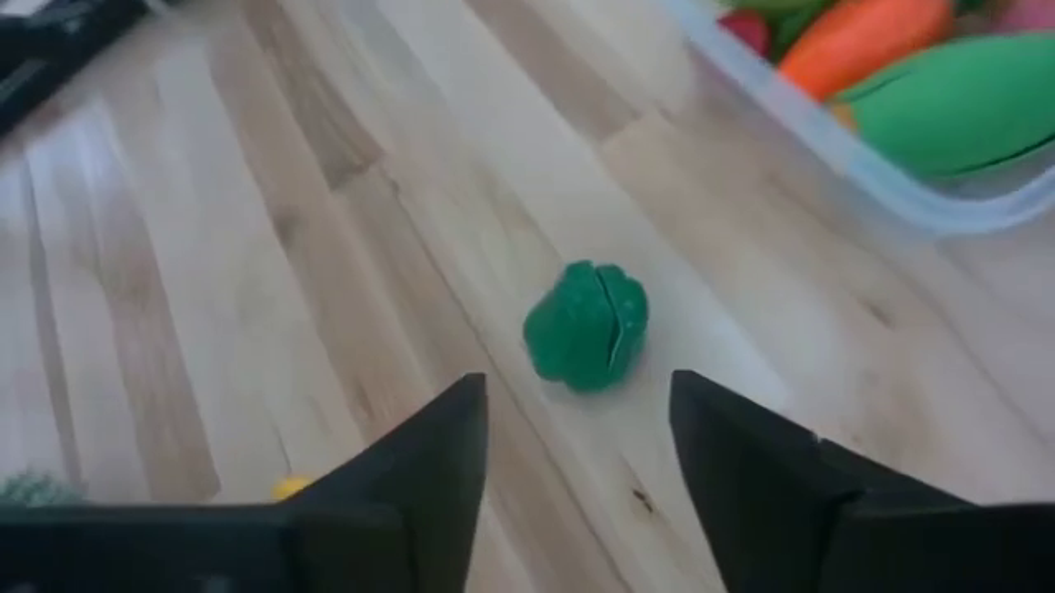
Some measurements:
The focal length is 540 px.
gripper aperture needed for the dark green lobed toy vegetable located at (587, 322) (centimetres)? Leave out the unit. 4.2
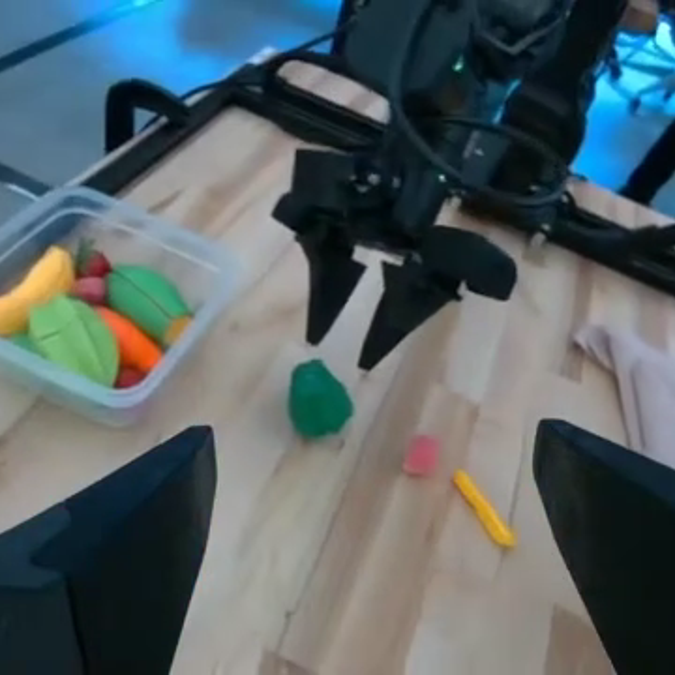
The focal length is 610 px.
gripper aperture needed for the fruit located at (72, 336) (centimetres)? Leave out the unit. 6.4
